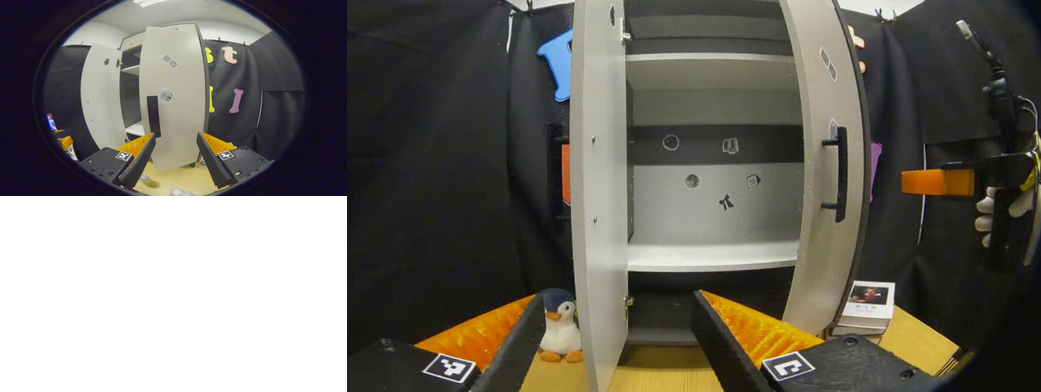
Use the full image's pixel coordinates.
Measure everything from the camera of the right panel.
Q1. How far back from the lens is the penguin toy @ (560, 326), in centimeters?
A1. 60.7cm

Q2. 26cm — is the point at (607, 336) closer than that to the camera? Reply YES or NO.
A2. NO

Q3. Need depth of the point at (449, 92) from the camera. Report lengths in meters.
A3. 0.615m

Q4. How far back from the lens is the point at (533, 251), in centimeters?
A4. 101.4cm

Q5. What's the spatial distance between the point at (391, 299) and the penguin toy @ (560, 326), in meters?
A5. 0.520m

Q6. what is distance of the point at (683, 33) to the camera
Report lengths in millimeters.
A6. 645mm

